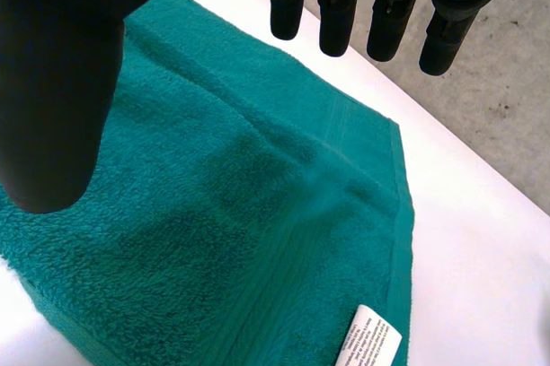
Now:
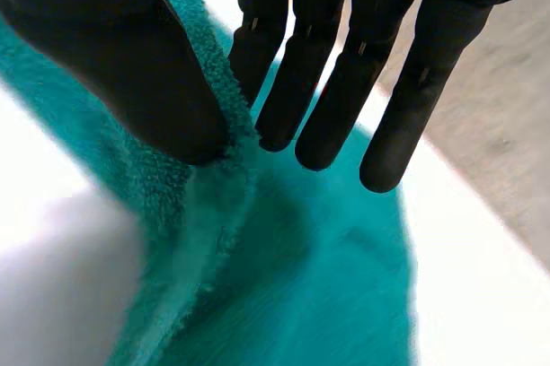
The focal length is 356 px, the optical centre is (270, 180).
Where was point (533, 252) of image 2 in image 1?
[544, 210]
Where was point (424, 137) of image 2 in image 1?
[428, 111]
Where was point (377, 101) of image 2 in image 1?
[379, 81]
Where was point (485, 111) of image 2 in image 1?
[484, 79]
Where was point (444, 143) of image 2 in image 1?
[447, 115]
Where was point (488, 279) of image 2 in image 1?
[490, 231]
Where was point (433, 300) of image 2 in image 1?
[429, 243]
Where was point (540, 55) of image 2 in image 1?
[531, 19]
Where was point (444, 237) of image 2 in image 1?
[444, 195]
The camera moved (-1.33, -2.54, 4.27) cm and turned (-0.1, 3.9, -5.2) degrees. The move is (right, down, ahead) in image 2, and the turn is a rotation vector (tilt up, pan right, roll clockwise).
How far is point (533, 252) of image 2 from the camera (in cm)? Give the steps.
Match in image 1: (544, 210)
Lens distortion: small
Corrected for the turn = (544, 210) rotated by (0.1, -3.9, 5.2) degrees = (504, 230)
Disparity in x = 504 - 533 = -29 px
Pixels from centre = 504 - 270 = 234 px
Depth = (focal length * move right - pixels from centre * move ahead) / disparity = (356 * (-1.33) - 234 * 4.27) / (-29) = (-473.48 - 999.18) / (-29) = -1472.66 / (-29) = 50.8 cm
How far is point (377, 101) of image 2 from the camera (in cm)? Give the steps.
Match in image 1: (379, 81)
Lens distortion: small
Corrected for the turn = (379, 81) rotated by (0.1, -3.9, 5.2) degrees = (361, 91)
Disparity in x = 361 - 377 = -16 px
Pixels from centre = 361 - 270 = 91 px
Depth = (focal length * move right - pixels from centre * move ahead) / disparity = (356 * (-1.33) - 91 * 4.27) / (-16) = (-473.48 - 388.57) / (-16) = -862.05 / (-16) = 53.9 cm
